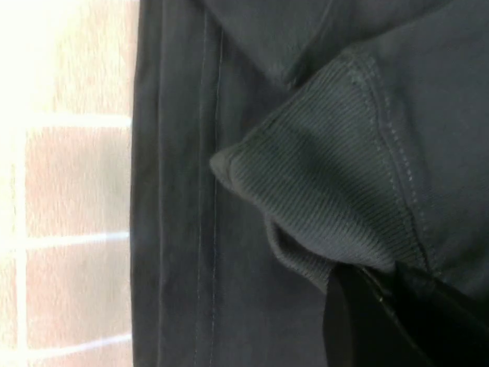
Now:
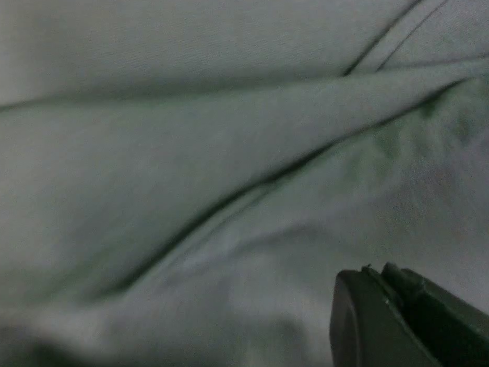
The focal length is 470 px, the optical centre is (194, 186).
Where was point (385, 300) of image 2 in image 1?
on the gripper
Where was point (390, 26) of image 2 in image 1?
out of view
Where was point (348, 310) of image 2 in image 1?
on the gripper
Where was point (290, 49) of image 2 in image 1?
out of view
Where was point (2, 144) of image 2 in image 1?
out of view
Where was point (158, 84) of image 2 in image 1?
out of view
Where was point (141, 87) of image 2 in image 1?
out of view
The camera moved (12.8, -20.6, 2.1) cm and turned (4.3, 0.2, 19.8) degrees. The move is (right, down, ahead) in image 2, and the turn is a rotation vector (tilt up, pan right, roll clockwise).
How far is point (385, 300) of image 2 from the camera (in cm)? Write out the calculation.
In image 1: it moves with the camera, so can't triangulate
Estimated depth ≈ 9.9 cm
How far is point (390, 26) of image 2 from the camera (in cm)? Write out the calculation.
In image 1: out of view, so can't triangulate
Estimated depth ≈ 17.6 cm
